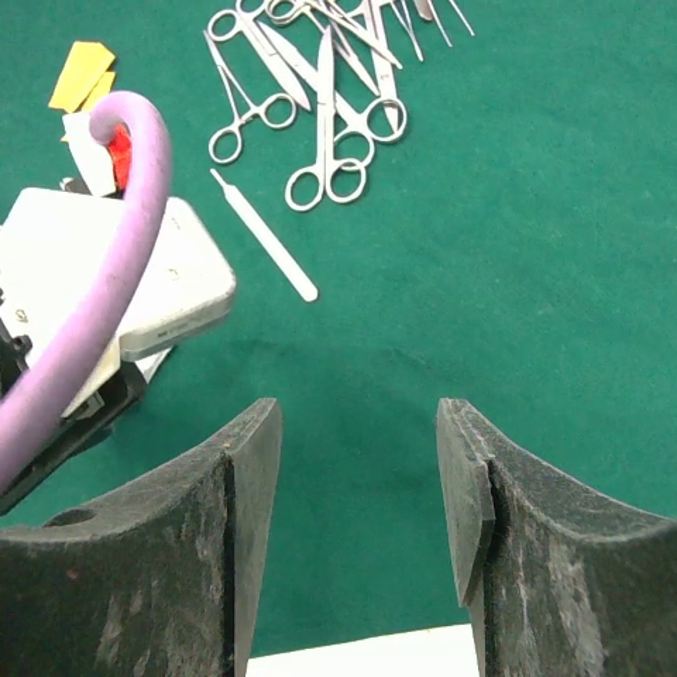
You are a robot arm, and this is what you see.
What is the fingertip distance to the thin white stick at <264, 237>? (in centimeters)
My estimate: 21.4 centimeters.
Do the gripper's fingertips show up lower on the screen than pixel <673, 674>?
No.
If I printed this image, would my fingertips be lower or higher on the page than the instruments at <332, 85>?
The fingertips are lower in the image.
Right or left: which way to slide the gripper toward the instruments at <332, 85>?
Left, that's it.
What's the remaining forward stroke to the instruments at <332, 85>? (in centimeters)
About 26.6 centimeters along the axis.
